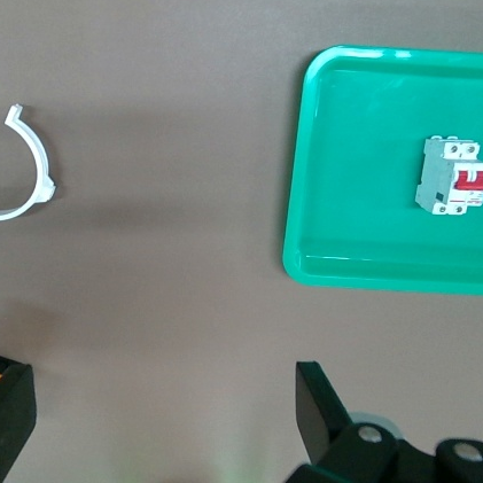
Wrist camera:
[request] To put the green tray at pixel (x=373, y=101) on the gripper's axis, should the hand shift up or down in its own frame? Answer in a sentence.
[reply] Shift up.
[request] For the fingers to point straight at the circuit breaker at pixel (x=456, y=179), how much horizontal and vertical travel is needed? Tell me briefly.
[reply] 270mm to the right and 57mm up, roughly.
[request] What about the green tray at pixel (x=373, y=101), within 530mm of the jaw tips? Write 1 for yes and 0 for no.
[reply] 1
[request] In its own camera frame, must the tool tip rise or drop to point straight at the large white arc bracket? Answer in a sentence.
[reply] It's up.
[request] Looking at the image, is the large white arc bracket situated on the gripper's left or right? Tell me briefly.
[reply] Left, as far as I can tell.
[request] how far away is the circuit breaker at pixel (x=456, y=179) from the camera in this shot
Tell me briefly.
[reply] 432mm, roughly.
